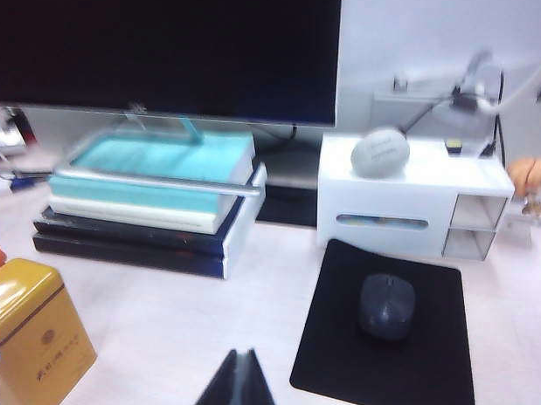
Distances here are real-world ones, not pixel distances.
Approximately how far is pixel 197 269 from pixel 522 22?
57.7 cm

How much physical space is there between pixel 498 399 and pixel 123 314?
0.422 m

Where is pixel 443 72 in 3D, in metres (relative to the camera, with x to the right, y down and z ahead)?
(0.276, -0.207, 0.632)

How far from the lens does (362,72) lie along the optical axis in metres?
0.670

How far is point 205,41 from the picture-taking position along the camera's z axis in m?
0.466

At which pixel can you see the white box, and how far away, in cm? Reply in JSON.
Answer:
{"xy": [405, 208], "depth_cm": 51.0}

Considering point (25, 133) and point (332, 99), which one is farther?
point (25, 133)

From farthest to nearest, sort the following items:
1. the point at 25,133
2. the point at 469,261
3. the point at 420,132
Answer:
the point at 25,133 → the point at 420,132 → the point at 469,261

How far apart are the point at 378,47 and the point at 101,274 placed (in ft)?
1.785

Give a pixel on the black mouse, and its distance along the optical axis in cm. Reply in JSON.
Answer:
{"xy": [386, 305], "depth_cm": 44.7}

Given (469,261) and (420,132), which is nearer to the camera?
(469,261)

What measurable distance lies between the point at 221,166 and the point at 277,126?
156 millimetres

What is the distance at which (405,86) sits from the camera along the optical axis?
26.07 inches

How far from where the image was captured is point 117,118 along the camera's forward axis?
750mm

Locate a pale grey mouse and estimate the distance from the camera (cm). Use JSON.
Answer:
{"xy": [378, 153], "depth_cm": 48.9}

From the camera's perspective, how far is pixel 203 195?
0.532m

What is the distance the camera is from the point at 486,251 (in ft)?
1.744

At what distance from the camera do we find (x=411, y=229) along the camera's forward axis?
0.530m

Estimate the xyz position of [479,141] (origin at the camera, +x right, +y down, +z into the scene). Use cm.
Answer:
(32.0, -9.3, 60.5)

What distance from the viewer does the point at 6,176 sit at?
0.758 metres
